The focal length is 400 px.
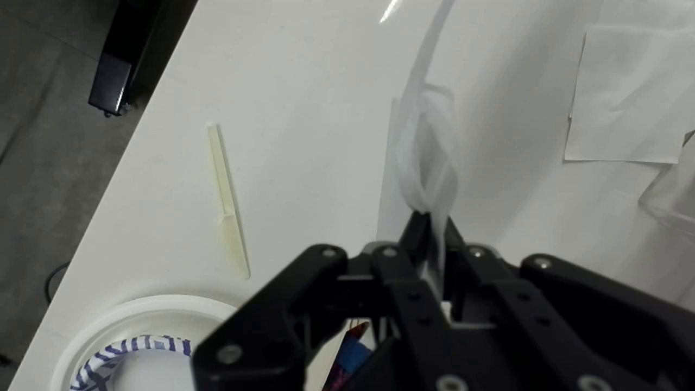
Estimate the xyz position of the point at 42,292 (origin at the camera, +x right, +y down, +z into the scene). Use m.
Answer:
(-0.934, 0.289, 1.207)

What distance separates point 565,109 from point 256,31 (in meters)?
0.294

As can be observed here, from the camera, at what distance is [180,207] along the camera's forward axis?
1.185 ft

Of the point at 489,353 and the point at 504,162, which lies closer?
the point at 489,353

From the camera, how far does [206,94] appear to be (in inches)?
13.38

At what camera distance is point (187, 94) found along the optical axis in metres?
0.338

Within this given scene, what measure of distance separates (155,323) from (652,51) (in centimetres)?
53.1

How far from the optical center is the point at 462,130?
1.232 feet

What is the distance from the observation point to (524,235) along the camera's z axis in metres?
0.415

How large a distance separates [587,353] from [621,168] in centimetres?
40.9

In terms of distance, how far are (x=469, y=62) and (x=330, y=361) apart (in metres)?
0.320

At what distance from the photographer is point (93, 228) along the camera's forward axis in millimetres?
357

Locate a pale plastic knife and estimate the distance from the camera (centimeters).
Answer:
[228,200], 36.4 centimeters

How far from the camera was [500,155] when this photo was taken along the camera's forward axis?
387 millimetres

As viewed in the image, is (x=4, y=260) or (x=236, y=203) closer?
(x=236, y=203)

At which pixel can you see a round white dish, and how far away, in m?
(146,304), 0.361 m

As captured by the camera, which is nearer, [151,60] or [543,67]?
[543,67]

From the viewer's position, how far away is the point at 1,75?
1048 mm

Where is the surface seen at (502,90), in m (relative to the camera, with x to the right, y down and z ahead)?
(0.141, -0.099, 0.370)
